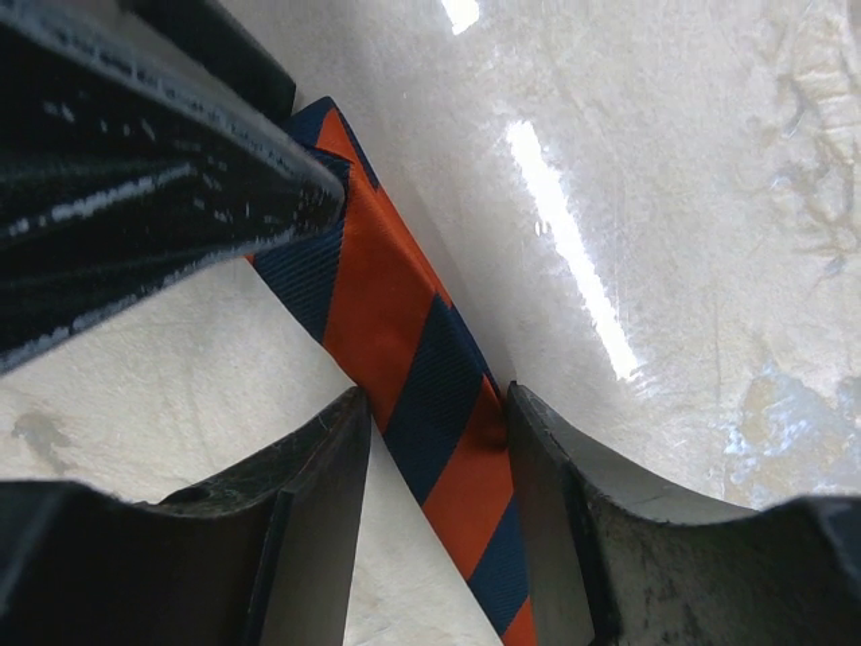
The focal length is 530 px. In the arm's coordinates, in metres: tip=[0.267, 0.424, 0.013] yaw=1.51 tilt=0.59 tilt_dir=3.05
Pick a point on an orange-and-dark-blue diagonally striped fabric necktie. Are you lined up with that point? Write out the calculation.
Orange-and-dark-blue diagonally striped fabric necktie: pixel (359, 285)
Going straight down, the gripper lands at: (436, 394)
Gap right in the image ≈ -0.018 m
Gap up in the image ≈ 0.034 m
Image right, in the arm's axes = (cos(yaw), sin(yaw)) = (cos(1.51), sin(1.51)) = (0.061, 0.998)
Image up, in the arm's axes = (-sin(yaw), cos(yaw)) = (-0.998, 0.061)
Move = gap right × image right + gap up × image up = -0.018 × (0.061, 0.998) + 0.034 × (-0.998, 0.061) = (-0.035, -0.016) m
New position = tip + move = (0.267, 0.424) + (-0.035, -0.016) = (0.232, 0.408) m
Distance to move = √((-0.035)² + (-0.016)²) = 0.038 m
Lined up (within 0.02 m)? 0.038 ≥ 0.02, so no
